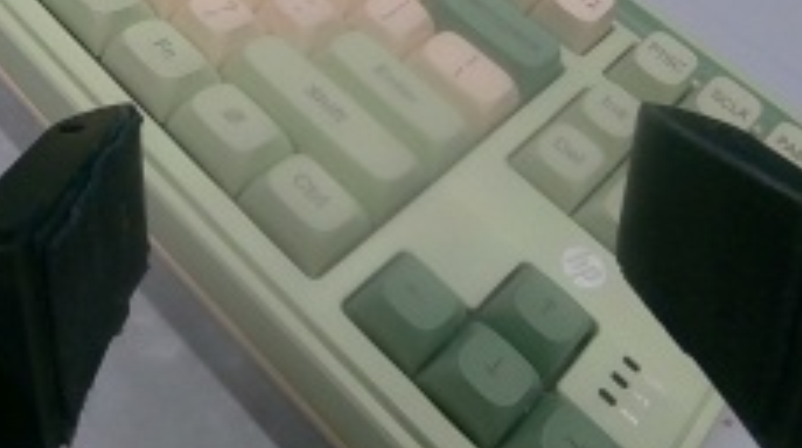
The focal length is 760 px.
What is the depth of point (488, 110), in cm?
18.0
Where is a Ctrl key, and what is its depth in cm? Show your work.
Location: (295, 201)
Endpoints: (268, 173), (345, 250)
Apparent size = sqrt((345 - 268)**2 + (250 - 173)**2) = 109 px
Real size ~ 2.2 cm
Distance from the camera = focal length * real size / apparent size = 760 * 2.2 / 109 = 15.3 cm
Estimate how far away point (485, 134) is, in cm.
18.2
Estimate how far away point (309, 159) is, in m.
0.160
